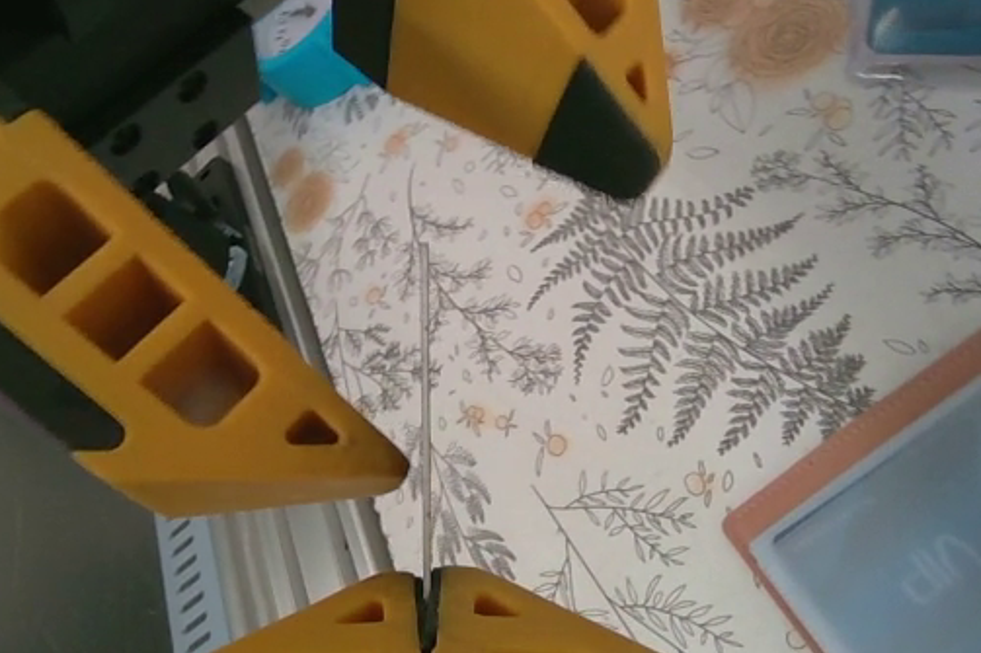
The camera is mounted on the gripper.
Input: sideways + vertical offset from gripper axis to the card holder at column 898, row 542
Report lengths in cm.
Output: right: 13.3 cm, then down: 7.7 cm
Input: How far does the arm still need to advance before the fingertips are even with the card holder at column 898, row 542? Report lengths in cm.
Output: 9.8 cm
